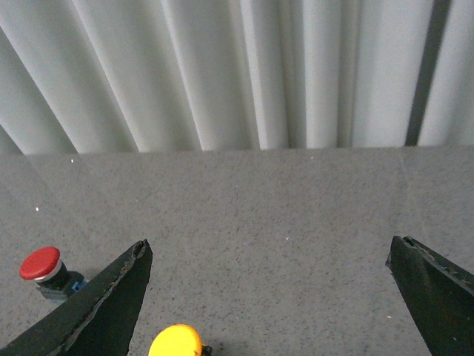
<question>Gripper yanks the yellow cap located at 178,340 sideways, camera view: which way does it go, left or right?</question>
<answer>right</answer>
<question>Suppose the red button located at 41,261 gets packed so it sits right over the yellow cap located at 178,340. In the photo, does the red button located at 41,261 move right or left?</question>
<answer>right</answer>
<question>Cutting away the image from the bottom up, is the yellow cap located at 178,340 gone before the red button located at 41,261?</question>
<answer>yes</answer>
